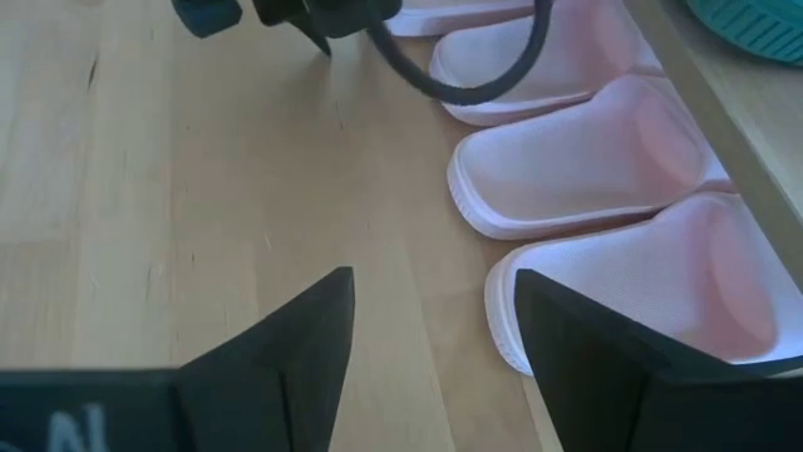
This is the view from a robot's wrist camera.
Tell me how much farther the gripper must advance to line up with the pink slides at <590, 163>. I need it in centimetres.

18.6cm

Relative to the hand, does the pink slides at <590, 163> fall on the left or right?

Right

